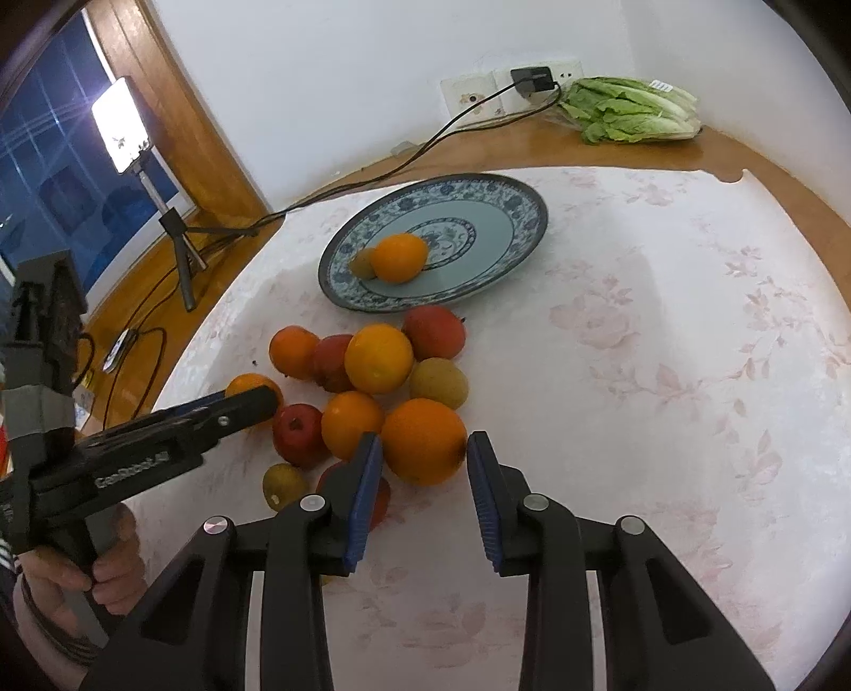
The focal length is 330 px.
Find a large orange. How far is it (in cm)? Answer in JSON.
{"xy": [424, 435], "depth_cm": 11.9}
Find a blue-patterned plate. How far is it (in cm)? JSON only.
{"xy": [480, 224], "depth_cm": 23.3}
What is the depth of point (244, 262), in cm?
37.8
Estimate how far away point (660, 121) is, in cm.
23.8
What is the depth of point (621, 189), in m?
0.22
